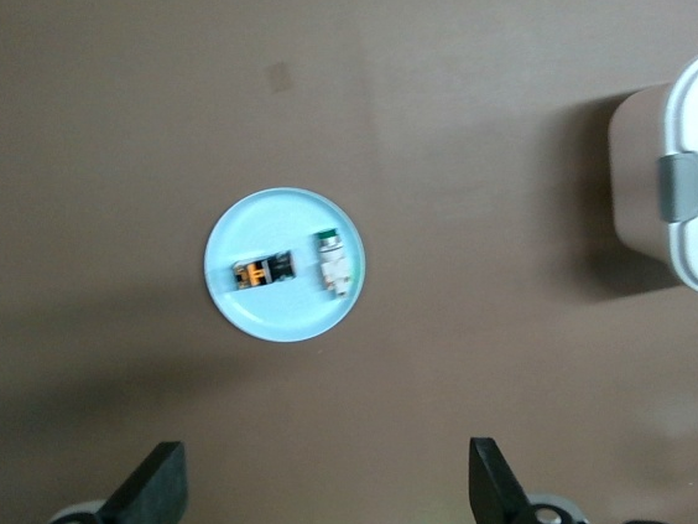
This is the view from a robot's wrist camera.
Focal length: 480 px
- depth at the point at (19, 81): 52.7 cm
- depth reading for the point at (140, 20): 52.3 cm
- far object the point at (399, 43) vs the point at (265, 458): the point at (265, 458)
- the point at (675, 118) distance from viewpoint: 43.7 cm
- estimated depth of the point at (108, 494): 62.4 cm
